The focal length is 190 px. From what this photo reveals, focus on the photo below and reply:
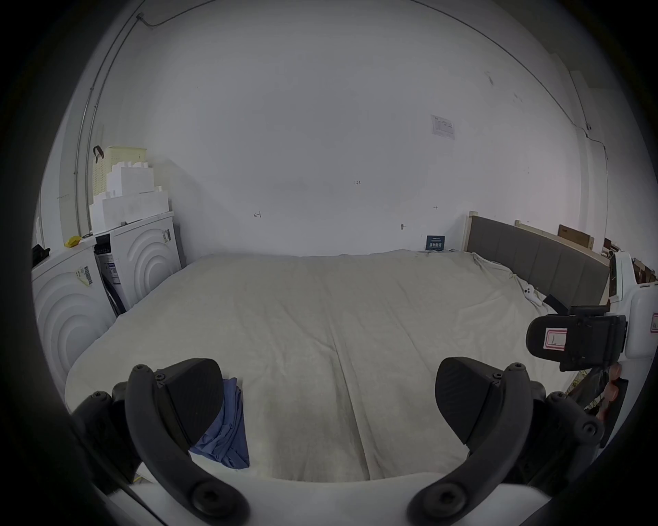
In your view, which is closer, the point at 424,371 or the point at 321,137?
the point at 424,371

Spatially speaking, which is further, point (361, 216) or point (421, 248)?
point (421, 248)

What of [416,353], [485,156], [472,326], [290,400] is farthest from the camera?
[485,156]

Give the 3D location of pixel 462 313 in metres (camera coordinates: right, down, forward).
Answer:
(0.490, 0.186, 0.597)

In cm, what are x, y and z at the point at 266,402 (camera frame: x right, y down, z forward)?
(-13.0, 28.8, 32.4)

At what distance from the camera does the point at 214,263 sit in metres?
1.018

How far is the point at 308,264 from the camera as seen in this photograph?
1.053 metres

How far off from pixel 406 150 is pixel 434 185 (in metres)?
0.333

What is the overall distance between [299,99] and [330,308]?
4.112ft

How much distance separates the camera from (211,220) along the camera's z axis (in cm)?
115.9

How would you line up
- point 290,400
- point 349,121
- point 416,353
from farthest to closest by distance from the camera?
1. point 349,121
2. point 416,353
3. point 290,400

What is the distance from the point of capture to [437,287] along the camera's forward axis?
78.8cm

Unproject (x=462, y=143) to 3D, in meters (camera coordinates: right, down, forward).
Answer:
(1.059, -0.957, 1.111)

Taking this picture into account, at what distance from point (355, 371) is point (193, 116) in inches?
66.64

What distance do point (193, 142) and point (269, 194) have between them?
0.702m

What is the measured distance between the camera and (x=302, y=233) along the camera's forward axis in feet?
4.121

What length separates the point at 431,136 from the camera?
43.00 inches

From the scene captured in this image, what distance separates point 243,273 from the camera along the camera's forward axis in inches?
35.97

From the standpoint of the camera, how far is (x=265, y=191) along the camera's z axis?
3.739ft

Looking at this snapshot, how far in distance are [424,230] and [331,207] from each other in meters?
0.713

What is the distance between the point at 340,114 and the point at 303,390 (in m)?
1.392

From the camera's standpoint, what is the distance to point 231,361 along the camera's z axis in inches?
16.25
